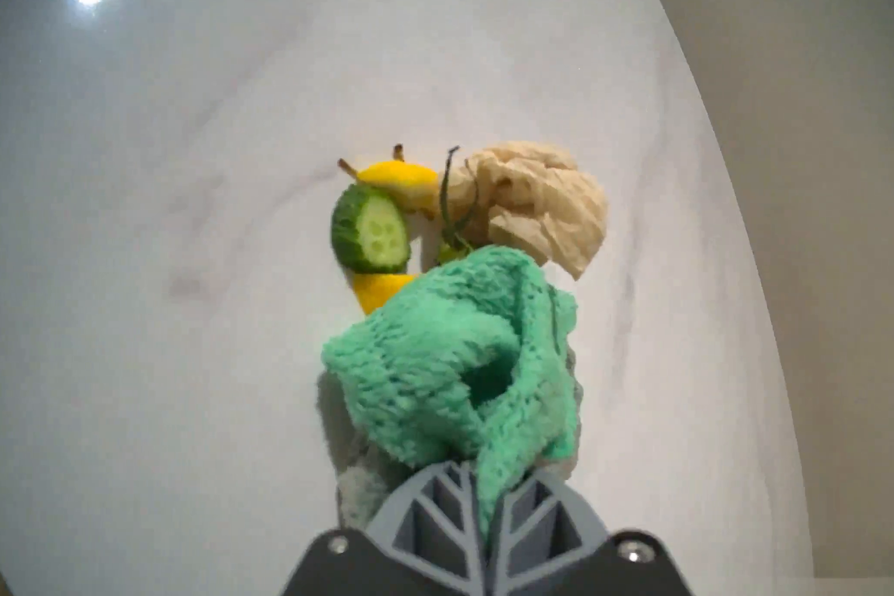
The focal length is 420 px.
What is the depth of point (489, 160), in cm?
12.7
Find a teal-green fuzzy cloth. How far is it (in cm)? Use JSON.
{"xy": [452, 370], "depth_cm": 9.9}
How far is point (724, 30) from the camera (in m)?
0.678
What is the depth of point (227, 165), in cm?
9.8
